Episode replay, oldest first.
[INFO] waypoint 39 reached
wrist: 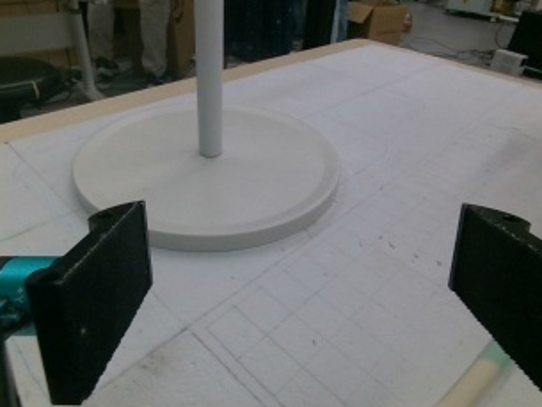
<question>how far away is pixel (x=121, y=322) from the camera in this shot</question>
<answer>roughly 8.4 cm</answer>
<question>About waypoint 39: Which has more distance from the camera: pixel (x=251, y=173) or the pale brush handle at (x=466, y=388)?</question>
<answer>pixel (x=251, y=173)</answer>
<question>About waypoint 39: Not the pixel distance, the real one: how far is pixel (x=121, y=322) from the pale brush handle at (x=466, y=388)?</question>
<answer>roughly 16.5 cm</answer>
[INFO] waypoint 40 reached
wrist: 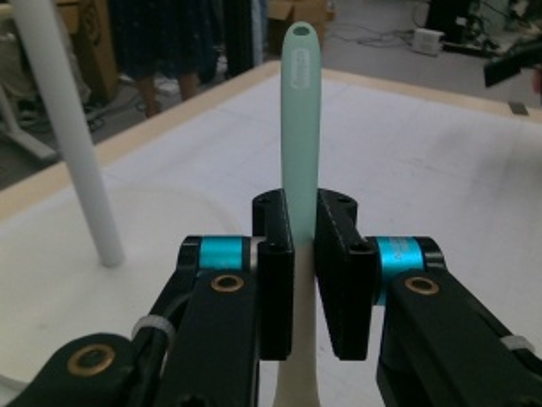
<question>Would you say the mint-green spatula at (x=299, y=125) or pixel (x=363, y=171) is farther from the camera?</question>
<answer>pixel (x=363, y=171)</answer>
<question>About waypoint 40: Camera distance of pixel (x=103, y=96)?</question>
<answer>roughly 221.7 cm</answer>
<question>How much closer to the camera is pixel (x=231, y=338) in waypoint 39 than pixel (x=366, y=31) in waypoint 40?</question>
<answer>338.4 cm</answer>
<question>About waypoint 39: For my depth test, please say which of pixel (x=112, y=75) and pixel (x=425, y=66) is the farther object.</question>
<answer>pixel (x=112, y=75)</answer>
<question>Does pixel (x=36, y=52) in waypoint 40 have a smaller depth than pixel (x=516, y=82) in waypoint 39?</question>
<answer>yes</answer>
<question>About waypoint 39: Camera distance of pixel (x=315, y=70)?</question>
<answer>roughly 54.5 cm</answer>
